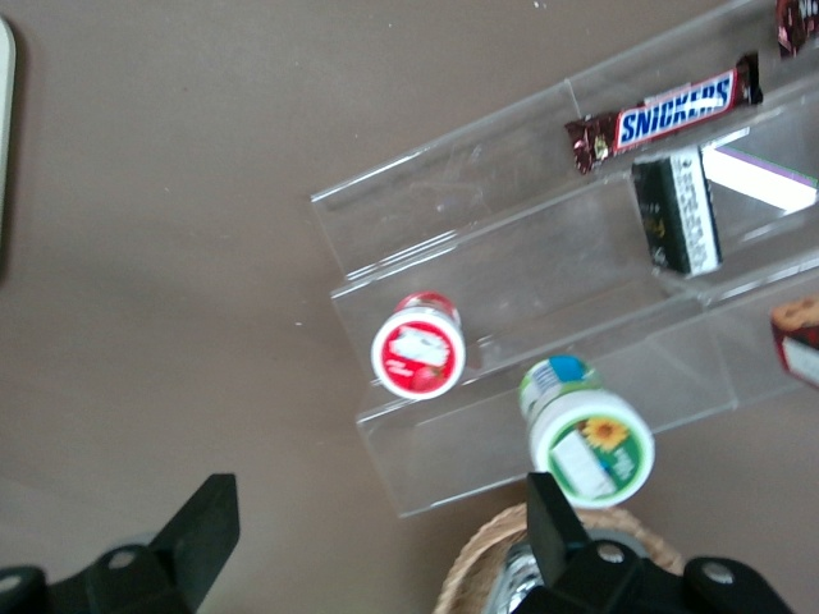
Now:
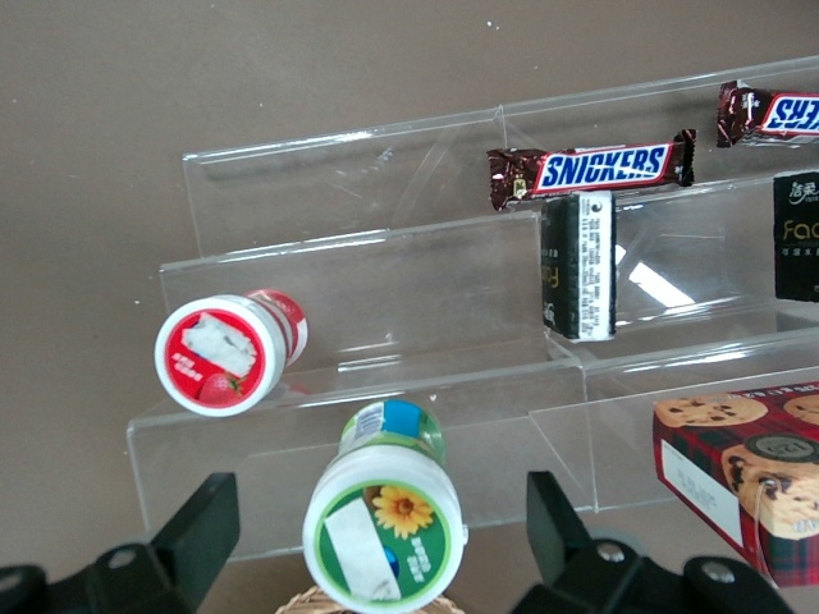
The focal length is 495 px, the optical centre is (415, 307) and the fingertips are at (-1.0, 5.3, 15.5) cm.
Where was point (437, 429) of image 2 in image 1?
[593, 371]
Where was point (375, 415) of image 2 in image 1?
[545, 371]
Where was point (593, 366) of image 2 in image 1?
[709, 293]
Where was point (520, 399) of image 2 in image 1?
[653, 333]
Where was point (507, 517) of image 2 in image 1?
[662, 426]
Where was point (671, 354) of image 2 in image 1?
[777, 268]
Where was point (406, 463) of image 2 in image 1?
[596, 400]
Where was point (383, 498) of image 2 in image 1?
[589, 427]
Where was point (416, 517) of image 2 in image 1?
[615, 435]
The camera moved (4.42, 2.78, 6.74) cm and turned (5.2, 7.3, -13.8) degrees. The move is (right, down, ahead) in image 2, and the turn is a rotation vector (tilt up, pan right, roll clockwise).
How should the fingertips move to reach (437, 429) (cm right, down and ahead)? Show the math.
In image 1: (593, 371)
Lens distortion: small
With the camera's turn undone = (593, 371) rotated by (-5.2, -7.3, 13.8) degrees = (503, 447)
Parallax in x = 503 - 437 = 66 px
Pixels from centre = 503 - 415 = 88 px
Depth = (focal length * move right - pixels from centre * move ahead) / parallax = (495 * 4.42 - 88 * 6.74) / 66 = (2187.9 - 593.12) / 66 = 1594.78 / 66 = 24.2 cm
Right of the camera = (x - centre x) * depth / focal length = (437 - 415) * 24.2 / 495 = 1.1 cm
Down from the camera = (y - centre y) * depth / focal length = (429 - 307) * 24.2 / 495 = 6.0 cm
From the fingertips = (right, down, depth) - fingertips = (1.1, 6.0, 24.2) - (-1.0, 5.3, 15.5) = (2.1, 0.7, 8.7) cm
Is that point where the fingertips would close? no
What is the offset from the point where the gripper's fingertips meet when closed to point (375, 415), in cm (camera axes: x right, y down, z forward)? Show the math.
In image 1: (545, 371)
Lens distortion: small
With the camera's turn undone = (545, 371) rotated by (-5.2, -7.3, 13.8) degrees = (458, 437)
Parallax in x = 458 - 375 = 83 px
Pixels from centre = 458 - 415 = 43 px
Depth = (focal length * move right - pixels from centre * move ahead) / parallax = (495 * 4.42 - 43 * 6.74) / 83 = (2187.9 - 289.82) / 83 = 1898.08 / 83 = 22.9 cm
Right of the camera = (x - centre x) * depth / focal length = (375 - 415) * 22.9 / 495 = -1.9 cm
Down from the camera = (y - centre y) * depth / focal length = (415 - 307) * 22.9 / 495 = 5.0 cm
From the fingertips = (right, down, depth) - fingertips = (-1.9, 5.0, 22.9) - (-1.0, 5.3, 15.5) = (-0.9, -0.3, 7.4) cm
Is that point where the fingertips would close? no
